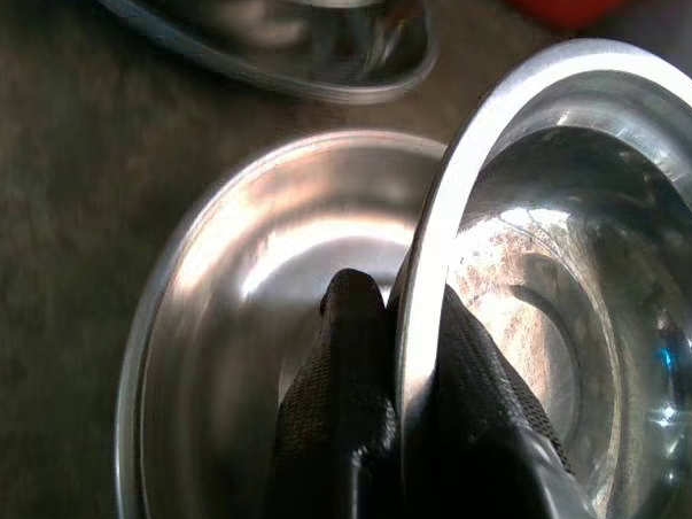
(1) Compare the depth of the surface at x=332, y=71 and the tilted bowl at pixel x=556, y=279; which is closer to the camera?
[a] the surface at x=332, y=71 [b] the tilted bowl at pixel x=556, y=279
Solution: b
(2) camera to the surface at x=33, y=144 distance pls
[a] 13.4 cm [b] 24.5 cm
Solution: a
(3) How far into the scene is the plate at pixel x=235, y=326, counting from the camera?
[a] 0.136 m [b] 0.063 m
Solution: a
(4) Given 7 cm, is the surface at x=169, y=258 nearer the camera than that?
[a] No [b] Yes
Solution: a
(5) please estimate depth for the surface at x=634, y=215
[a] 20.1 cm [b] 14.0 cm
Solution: b
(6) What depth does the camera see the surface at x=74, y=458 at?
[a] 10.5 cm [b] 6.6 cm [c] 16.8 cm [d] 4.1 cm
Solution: a
